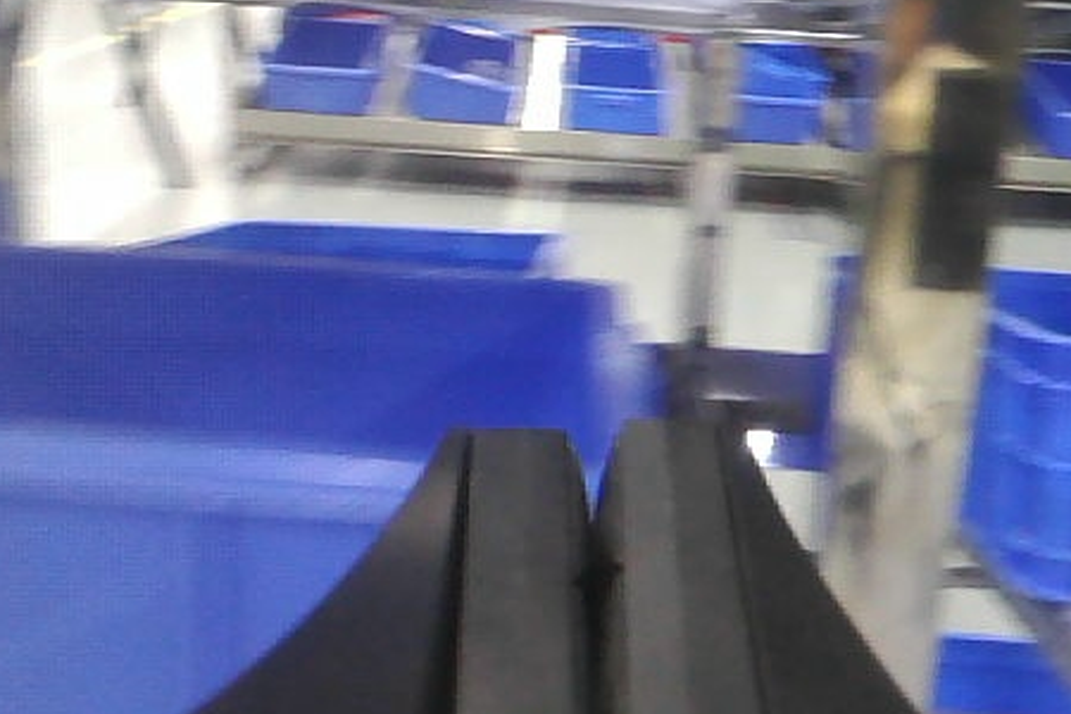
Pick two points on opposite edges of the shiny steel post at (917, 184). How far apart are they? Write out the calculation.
Actual size ≈ 3.3 cm
Opposite edges: (872, 178), (994, 195)
Size in pixels = √((994 − 872)² + (195 − 178)²) = 123 px
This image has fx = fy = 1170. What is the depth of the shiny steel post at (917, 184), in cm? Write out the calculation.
Distance = focal length × actual size / size in pixels = 1170 × 3.3 / 123 = 31.4 cm
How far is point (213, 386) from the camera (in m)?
0.690
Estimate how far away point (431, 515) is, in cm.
9.9
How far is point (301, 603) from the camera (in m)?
0.376
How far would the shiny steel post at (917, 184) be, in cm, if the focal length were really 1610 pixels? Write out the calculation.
Distance = focal length × actual size / size in pixels = 1610 × 3.3 / 123 = 43.2 cm
